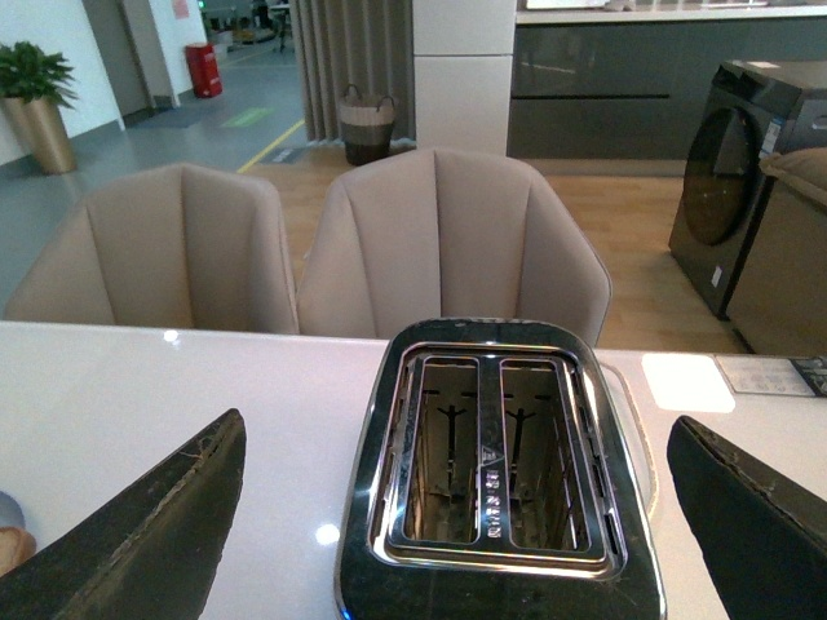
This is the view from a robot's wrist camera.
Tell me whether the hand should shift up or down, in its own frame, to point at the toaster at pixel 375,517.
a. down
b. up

a

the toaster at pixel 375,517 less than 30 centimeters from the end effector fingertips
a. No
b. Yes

b

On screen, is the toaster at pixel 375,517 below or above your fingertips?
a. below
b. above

a

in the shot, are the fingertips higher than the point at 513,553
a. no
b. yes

b

